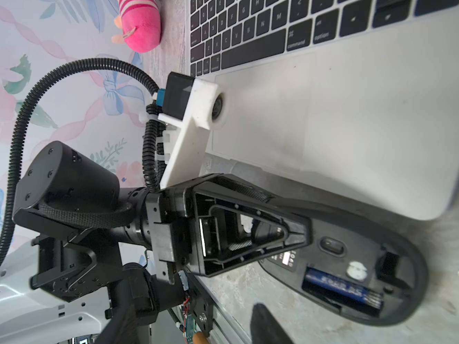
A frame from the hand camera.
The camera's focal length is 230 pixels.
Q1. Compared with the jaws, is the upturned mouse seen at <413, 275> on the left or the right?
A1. Right

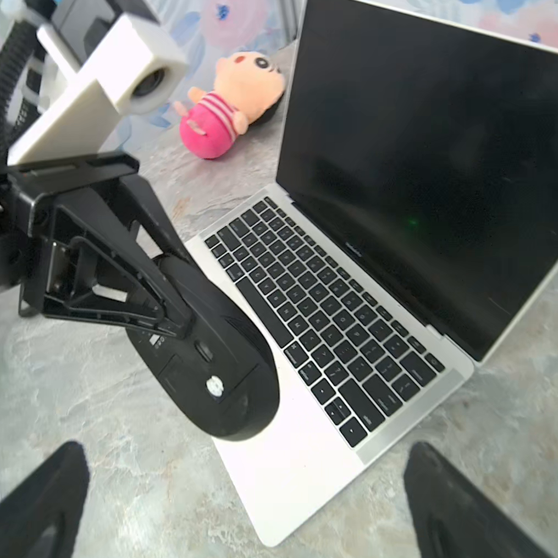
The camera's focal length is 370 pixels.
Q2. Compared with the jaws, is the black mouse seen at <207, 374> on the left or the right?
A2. Left

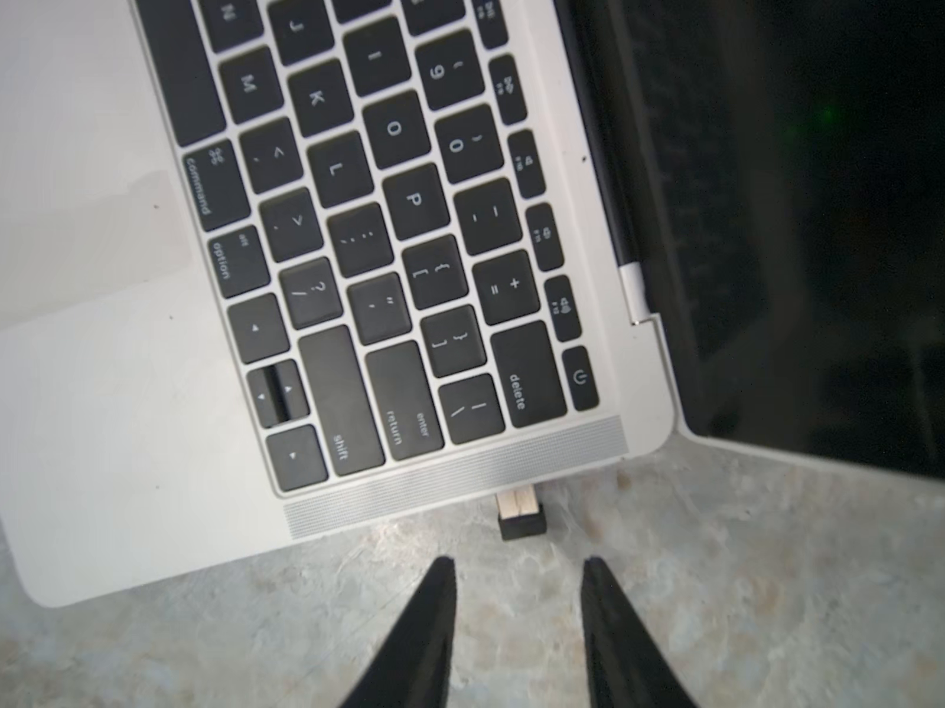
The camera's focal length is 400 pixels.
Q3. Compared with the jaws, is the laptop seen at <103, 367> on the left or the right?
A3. Left

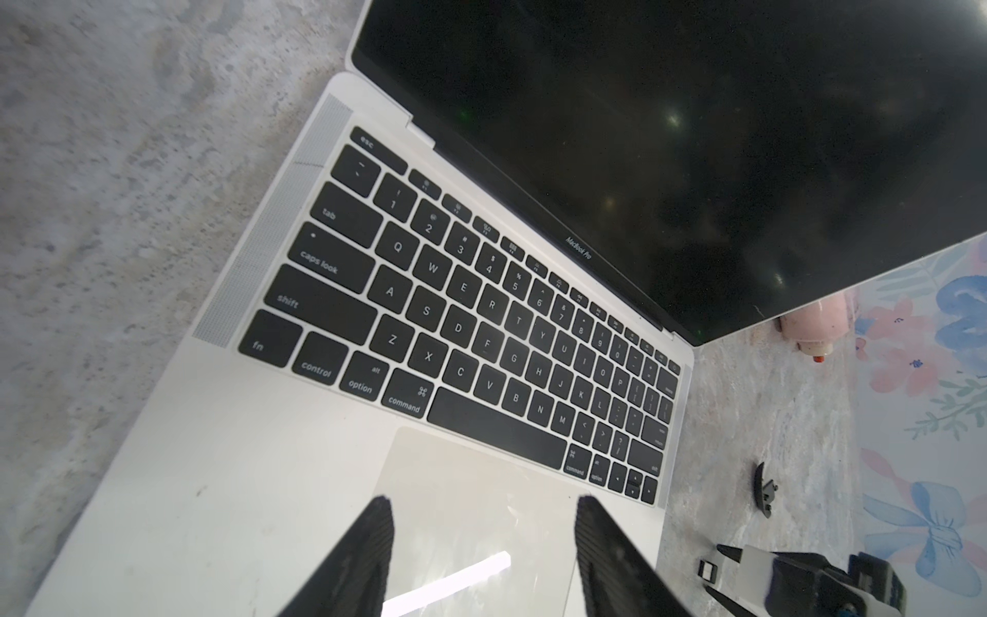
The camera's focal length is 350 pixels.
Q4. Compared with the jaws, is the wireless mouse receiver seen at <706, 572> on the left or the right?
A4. Right

